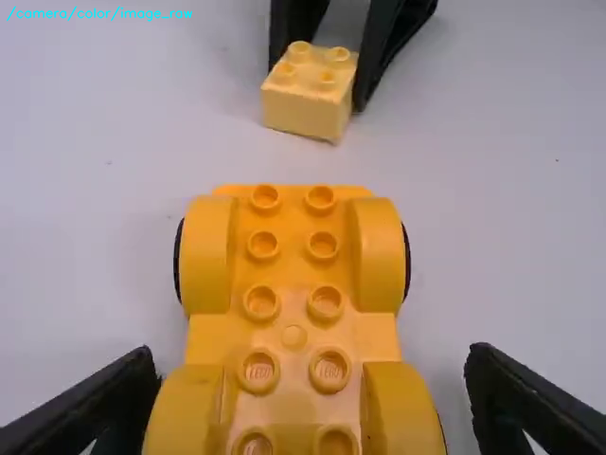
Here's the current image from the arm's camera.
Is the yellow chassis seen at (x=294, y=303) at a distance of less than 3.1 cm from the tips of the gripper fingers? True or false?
True

